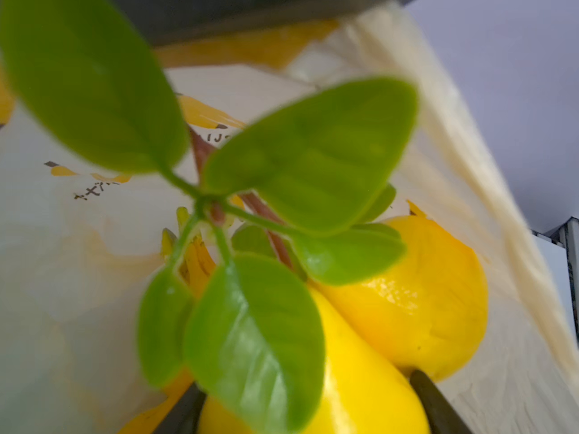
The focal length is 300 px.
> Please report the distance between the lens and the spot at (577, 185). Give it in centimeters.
41.9 centimeters.
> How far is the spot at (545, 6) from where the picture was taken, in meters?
0.327 meters.
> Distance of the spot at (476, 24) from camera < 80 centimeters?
Yes.
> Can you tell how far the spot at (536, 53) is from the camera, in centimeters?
35.5 centimeters.
